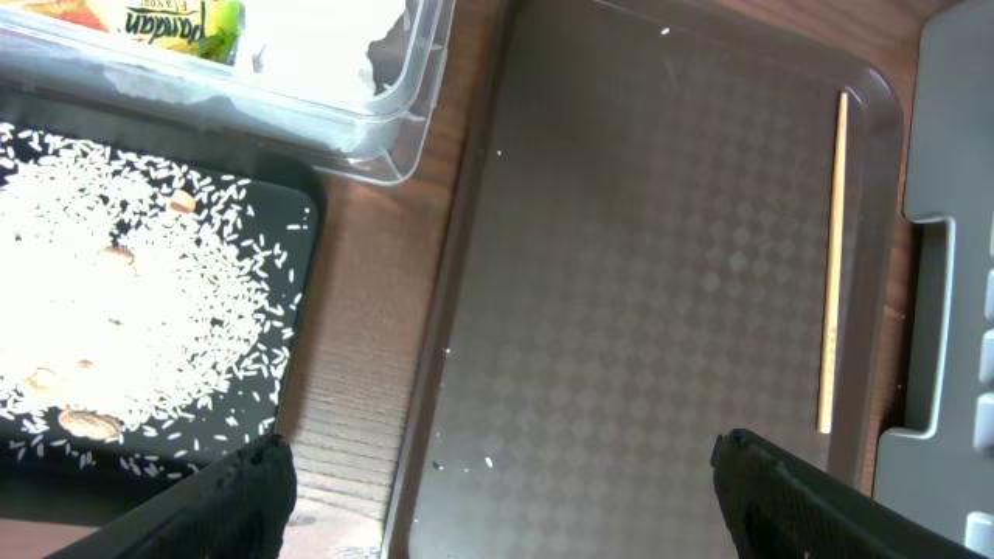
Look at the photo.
Taken left-right from the claw, the dark brown serving tray at 623,339 is located 7.8 centimeters to the right.
The forward distance from the fingertips along the tool axis to the dark brown serving tray at 623,339 is 20.1 centimeters.
